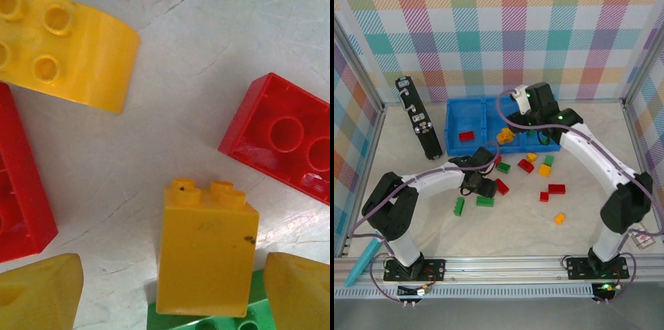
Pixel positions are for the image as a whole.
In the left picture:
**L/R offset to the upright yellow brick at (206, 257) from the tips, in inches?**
right by 0.4

